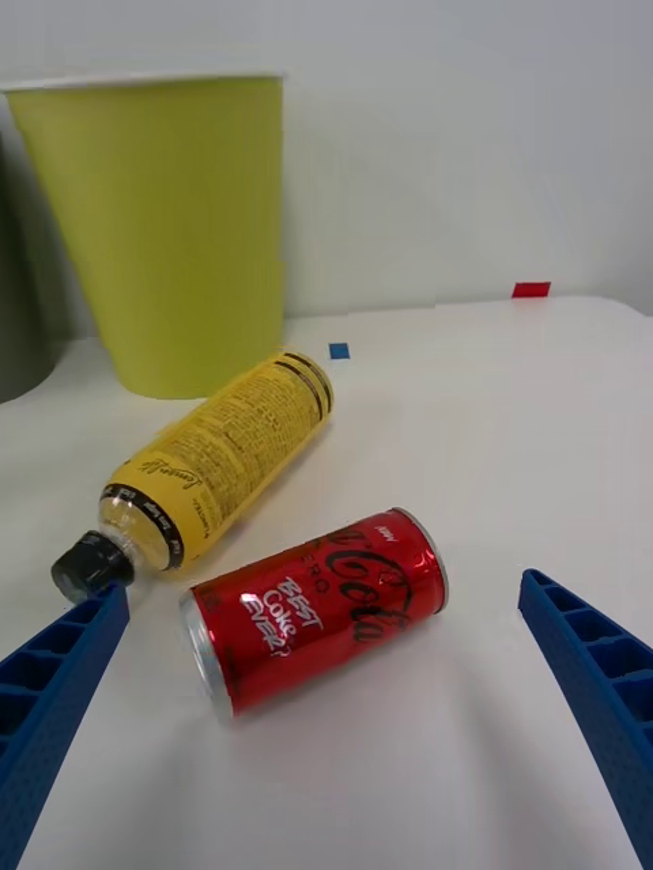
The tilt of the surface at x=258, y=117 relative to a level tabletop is 80°.
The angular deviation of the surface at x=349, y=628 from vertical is 16°.
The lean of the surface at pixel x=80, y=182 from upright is 10°.
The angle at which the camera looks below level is 33°.
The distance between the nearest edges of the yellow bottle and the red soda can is 5 centimetres.
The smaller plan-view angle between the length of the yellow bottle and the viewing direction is 32°.
